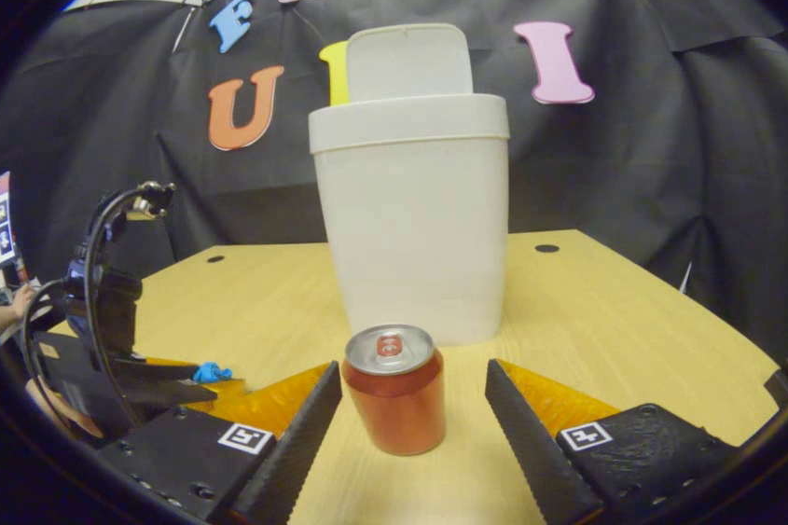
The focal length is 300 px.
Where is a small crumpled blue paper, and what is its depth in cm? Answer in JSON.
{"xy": [213, 372], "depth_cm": 21.9}
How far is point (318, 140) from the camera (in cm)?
26.2
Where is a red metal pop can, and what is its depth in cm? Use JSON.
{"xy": [394, 390], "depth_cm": 15.0}
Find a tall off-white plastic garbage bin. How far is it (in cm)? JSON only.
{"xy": [411, 227], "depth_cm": 29.0}
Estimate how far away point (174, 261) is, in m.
0.894
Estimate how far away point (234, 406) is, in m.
0.086
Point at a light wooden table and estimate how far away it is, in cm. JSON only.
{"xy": [635, 320], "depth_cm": 30.8}
